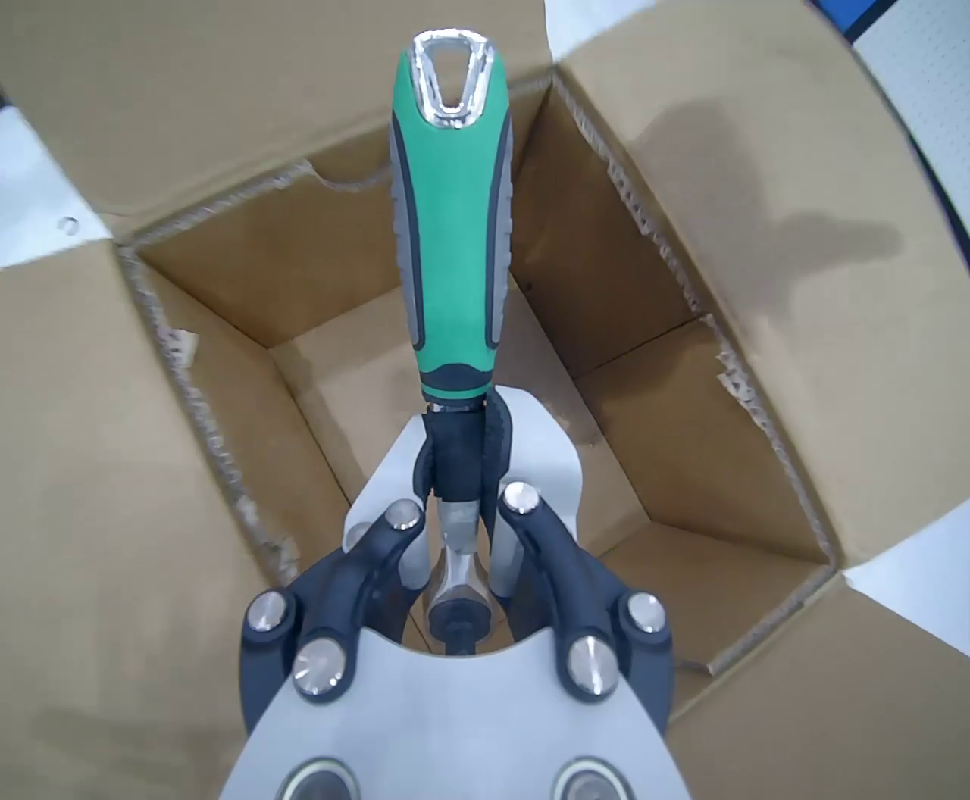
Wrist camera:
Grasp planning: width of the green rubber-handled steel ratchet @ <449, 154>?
Approximately 2.8 centimetres
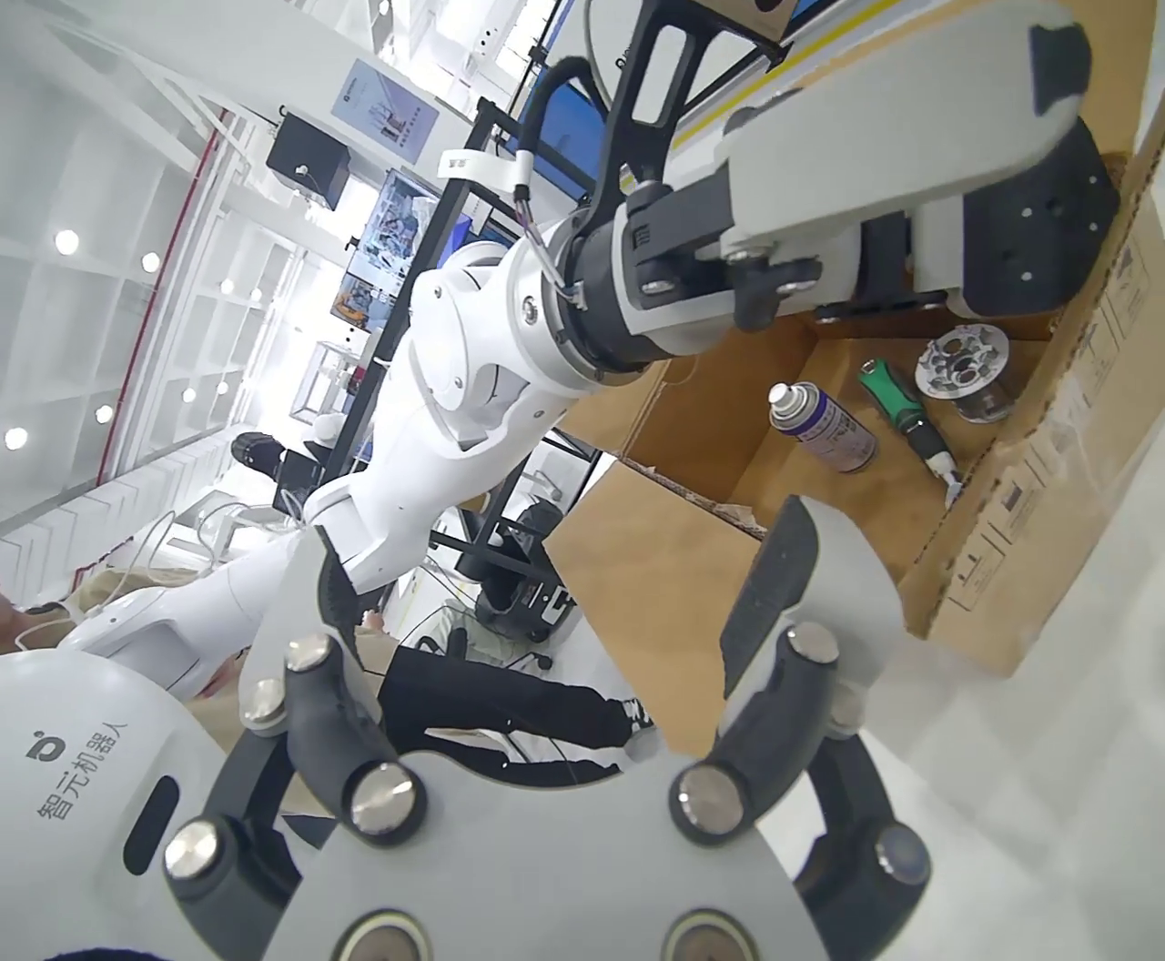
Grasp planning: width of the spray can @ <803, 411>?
Approximately 4.3 centimetres
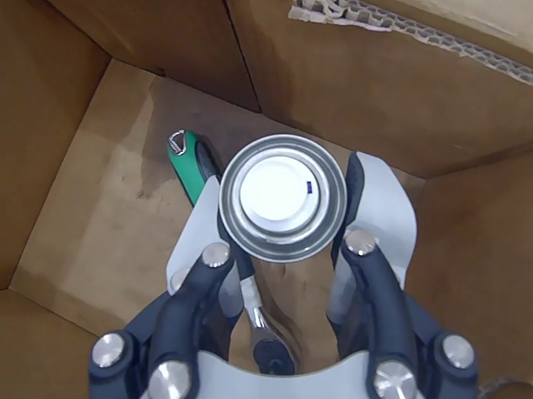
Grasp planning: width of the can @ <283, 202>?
Approximately 4.0 centimetres
